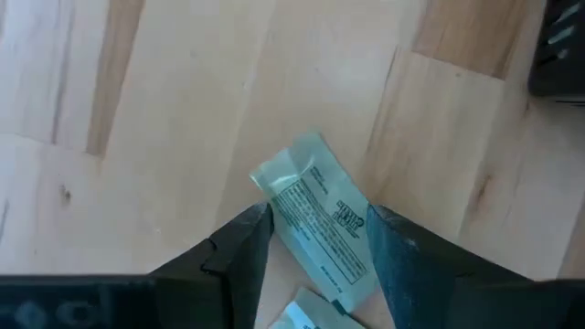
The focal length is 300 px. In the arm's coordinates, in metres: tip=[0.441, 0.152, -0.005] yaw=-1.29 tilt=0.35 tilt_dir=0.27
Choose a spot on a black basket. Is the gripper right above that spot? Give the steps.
Black basket: pixel (558, 73)
Going straight down, the gripper lands at: (322, 218)
Error right in the picture ≈ 0.071 m
Error up in the picture ≈ 0.047 m
Picture right, in the arm's axes = (cos(yaw), sin(yaw)) = (cos(-1.29), sin(-1.29)) = (0.277, -0.961)
Picture up, in the arm's axes = (-sin(yaw), cos(yaw)) = (0.961, 0.277)
Move = error right × picture right + error up × picture up = 0.071 × (0.277, -0.961) + 0.047 × (0.961, 0.277) = (0.065, -0.055) m
New position = tip + move = (0.441, 0.152) + (0.065, -0.055) = (0.506, 0.097) m
Distance to move = √(0.065² + (-0.055)²) = 0.085 m
Lined up (within 0.02 m)? 0.085 ≥ 0.02, so no
